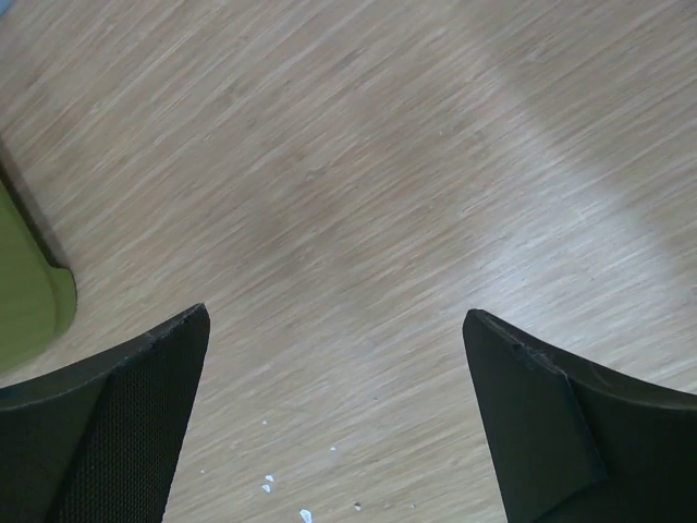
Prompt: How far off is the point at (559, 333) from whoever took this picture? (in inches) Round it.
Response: 11 in

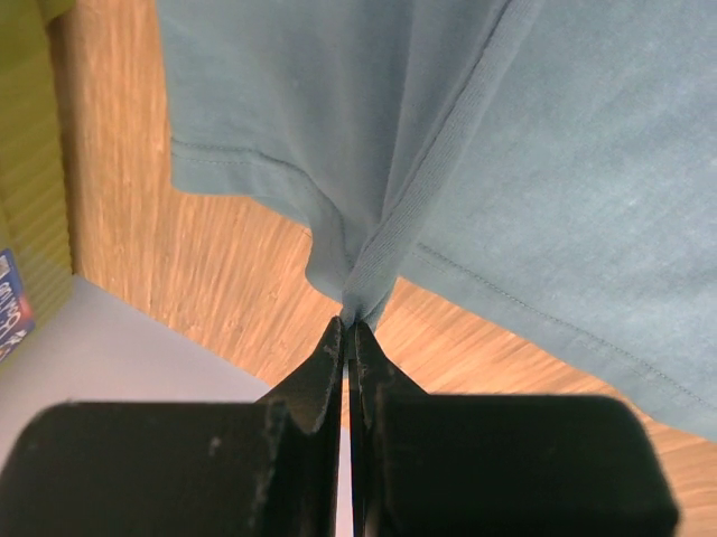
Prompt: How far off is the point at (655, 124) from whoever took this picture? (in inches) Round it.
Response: 5 in

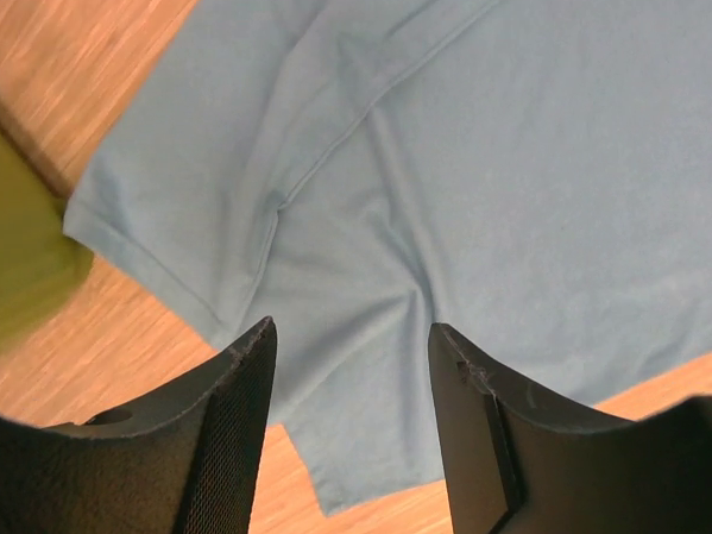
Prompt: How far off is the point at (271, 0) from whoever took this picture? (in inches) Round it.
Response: 11 in

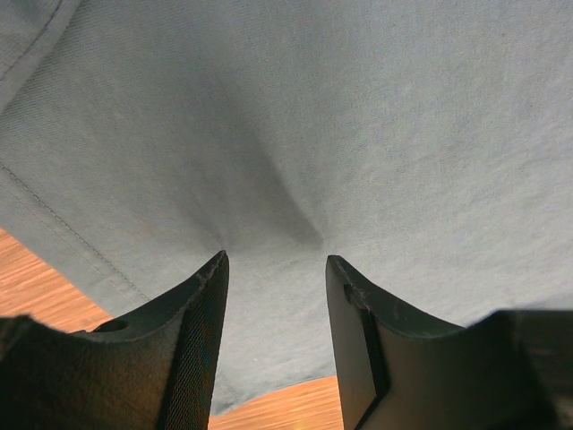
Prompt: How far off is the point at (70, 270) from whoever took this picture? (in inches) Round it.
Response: 6 in

